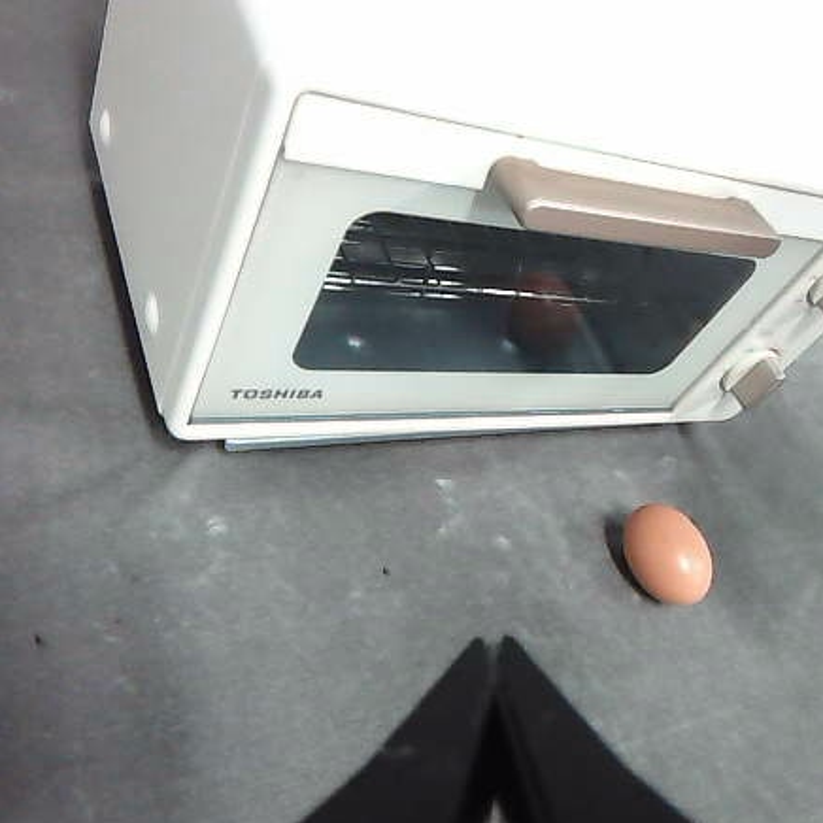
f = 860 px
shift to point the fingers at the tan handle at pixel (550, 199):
2 cm to the right and 5 cm up
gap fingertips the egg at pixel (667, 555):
35 cm
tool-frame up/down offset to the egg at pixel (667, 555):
14 cm down
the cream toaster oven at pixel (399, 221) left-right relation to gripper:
Left
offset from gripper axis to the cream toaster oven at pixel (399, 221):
4 cm to the left and 4 cm up
